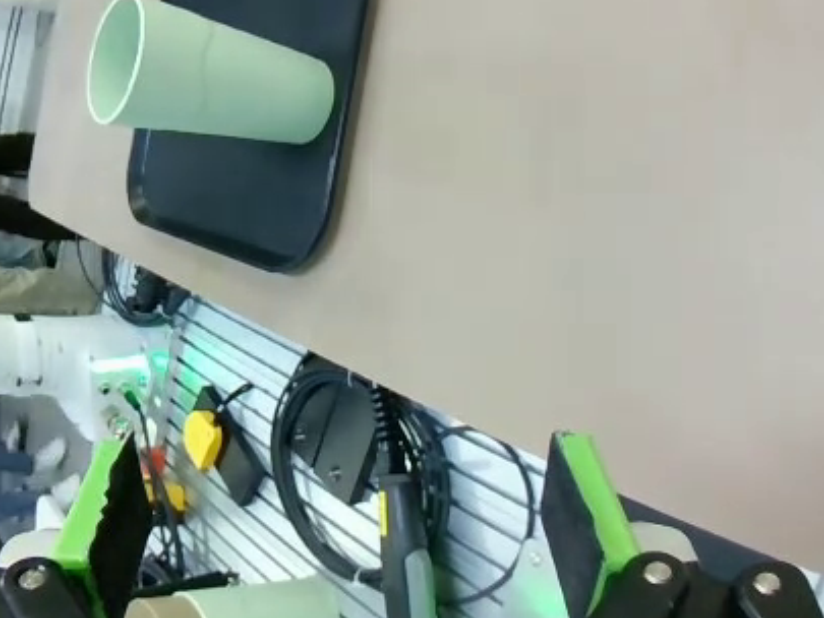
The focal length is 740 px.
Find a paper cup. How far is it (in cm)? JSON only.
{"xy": [167, 68], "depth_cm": 43.0}
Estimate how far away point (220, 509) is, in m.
0.873
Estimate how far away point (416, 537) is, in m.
0.579
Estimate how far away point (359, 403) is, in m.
0.676
